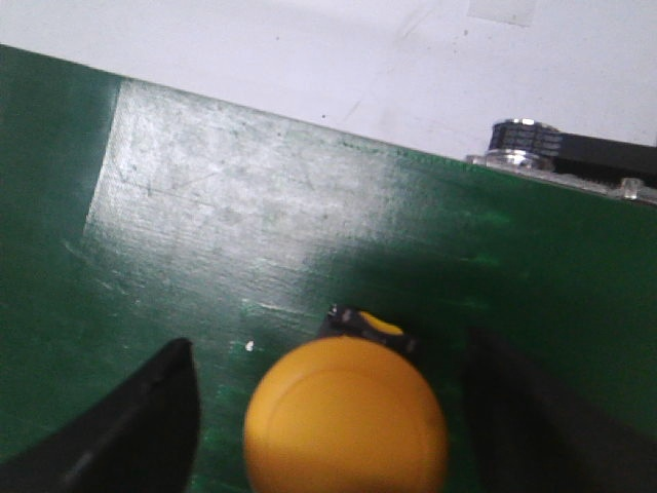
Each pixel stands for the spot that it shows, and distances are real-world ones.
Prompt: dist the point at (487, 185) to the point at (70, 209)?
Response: 14.4cm

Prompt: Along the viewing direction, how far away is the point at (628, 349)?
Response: 16.2cm

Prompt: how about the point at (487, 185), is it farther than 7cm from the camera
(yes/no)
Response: yes

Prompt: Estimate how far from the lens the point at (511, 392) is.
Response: 8.7cm

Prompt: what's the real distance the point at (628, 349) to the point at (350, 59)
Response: 17.5cm

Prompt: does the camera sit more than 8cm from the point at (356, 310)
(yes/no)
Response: yes

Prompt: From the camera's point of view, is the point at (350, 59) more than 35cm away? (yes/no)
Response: no

